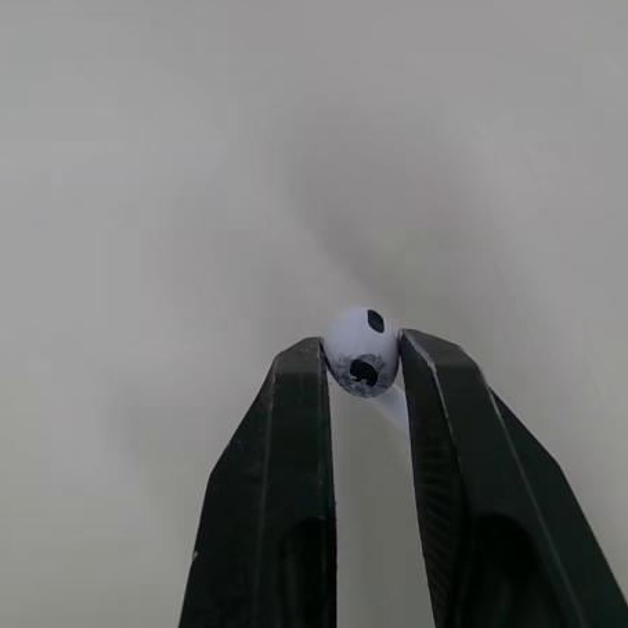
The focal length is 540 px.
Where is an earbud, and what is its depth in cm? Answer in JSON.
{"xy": [361, 340], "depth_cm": 9.3}
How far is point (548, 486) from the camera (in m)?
0.062
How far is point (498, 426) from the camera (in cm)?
6.7
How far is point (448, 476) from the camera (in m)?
0.067
